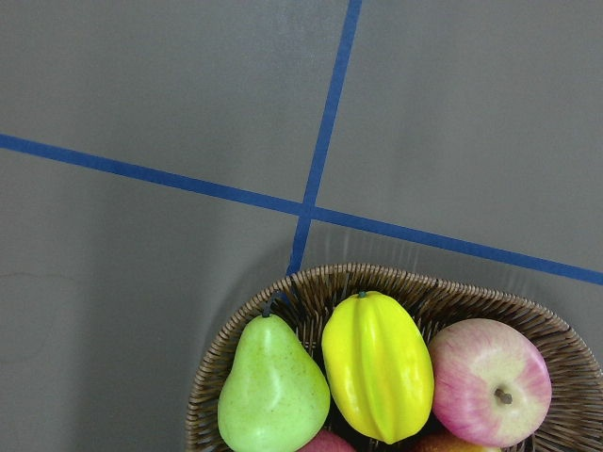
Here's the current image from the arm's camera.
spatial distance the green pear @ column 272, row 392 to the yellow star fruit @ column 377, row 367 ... 6.8 centimeters
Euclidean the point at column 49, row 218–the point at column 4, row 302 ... 7.2 centimeters
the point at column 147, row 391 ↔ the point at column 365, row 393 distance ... 17.1 centimeters
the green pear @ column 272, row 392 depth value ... 27.1 centimeters
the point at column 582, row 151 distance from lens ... 35.8 centimeters
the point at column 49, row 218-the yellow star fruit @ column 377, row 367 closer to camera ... the yellow star fruit @ column 377, row 367
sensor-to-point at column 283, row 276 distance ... 34.2 centimeters
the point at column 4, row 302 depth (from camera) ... 32.6 centimeters
